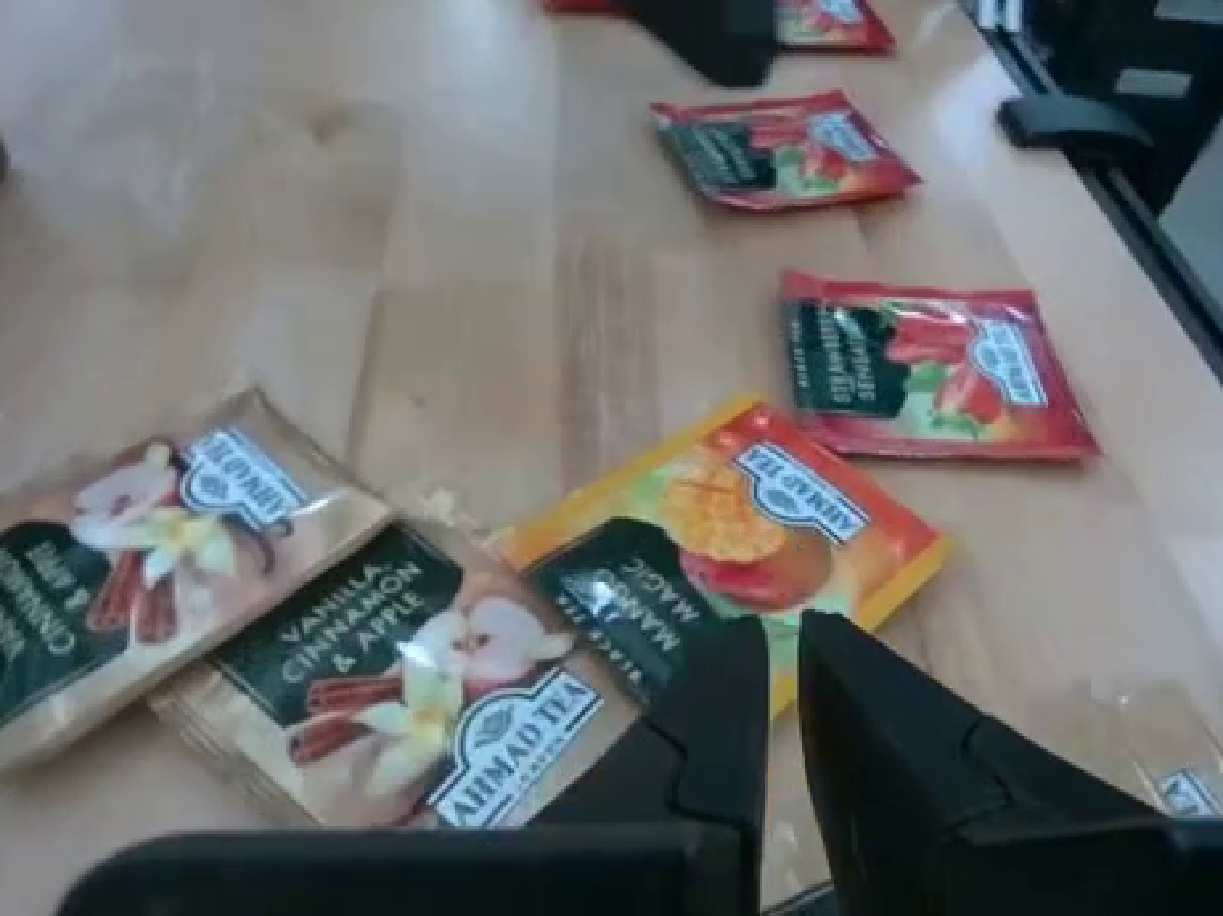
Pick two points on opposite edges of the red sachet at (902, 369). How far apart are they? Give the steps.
Actual size ~ 7.4 cm
Edges: (788, 361), (1068, 381)
Size in pixels = sqrt((1068 - 788)**2 + (381 - 361)**2) = 281 px
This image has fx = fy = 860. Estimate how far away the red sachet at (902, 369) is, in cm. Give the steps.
Distance = focal length * actual size / size in pixels = 860 * 7.4 / 281 = 22.6 cm
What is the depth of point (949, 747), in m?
0.07
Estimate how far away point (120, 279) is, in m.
0.21
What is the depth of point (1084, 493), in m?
0.20
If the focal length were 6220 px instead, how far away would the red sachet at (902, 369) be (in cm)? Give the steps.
Distance = focal length * actual size / size in pixels = 6220 * 7.4 / 281 = 163.8 cm
